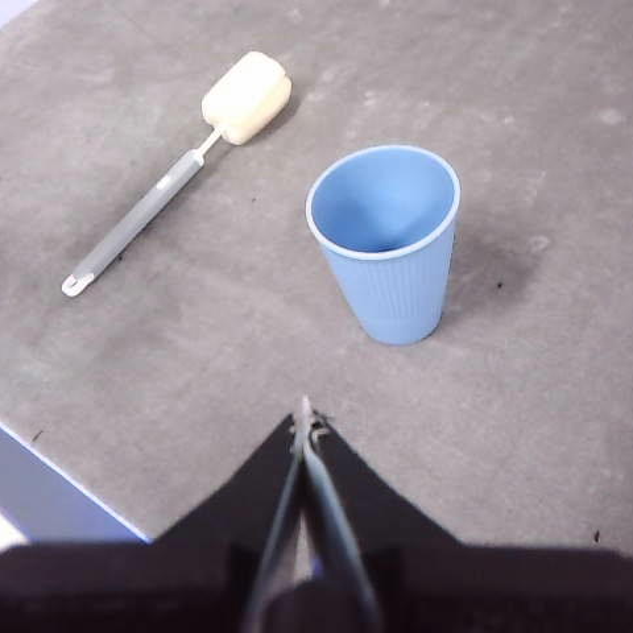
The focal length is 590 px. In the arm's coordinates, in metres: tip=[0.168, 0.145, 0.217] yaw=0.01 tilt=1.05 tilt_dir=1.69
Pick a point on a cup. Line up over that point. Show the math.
Cup: at (383, 207)
Going straight down, the gripper lands at: (377, 628)
Offset right in the picture ~ 0.024 m
Offset up in the picture ~ 0.213 m
Picture right, in the arm's axes = (cos(yaw), sin(yaw)) = (cos(0.01), sin(0.01)) = (1.000, 0.010)
Picture up, in the arm's axes = (-sin(yaw), cos(yaw)) = (-0.010, 1.000)
Move = offset right * picture right + offset up * picture up = 0.024 * (1.000, 0.010) + 0.213 * (-0.010, 1.000) = (0.022, 0.213) m
New position = tip + move = (0.168, 0.145) + (0.022, 0.213) = (0.190, 0.358) m
Length of the move = sqrt(0.022**2 + 0.213**2) = 0.214 m
Lined up already (within 0.02 m)? 0.214 >= 0.02, so no
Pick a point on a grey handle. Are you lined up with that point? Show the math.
Grey handle: at (181, 172)
Going straight down, the gripper lands at: (377, 628)
Offset right in the picture ~ -0.141 m
Offset up in the picture ~ 0.345 m
Picture right, in the arm's axes = (cos(yaw), sin(yaw)) = (cos(0.01), sin(0.01)) = (1.000, 0.010)
Picture up, in the arm's axes = (-sin(yaw), cos(yaw)) = (-0.010, 1.000)
Move = offset right * picture right + offset up * picture up = -0.141 * (1.000, 0.010) + 0.345 * (-0.010, 1.000) = (-0.144, 0.344) m
New position = tip + move = (0.168, 0.145) + (-0.144, 0.344) = (0.024, 0.489) m
Length of the move = sqrt((-0.144)**2 + 0.344**2) = 0.373 m
Lined up (within 0.02 m)? 0.373 >= 0.02, so no
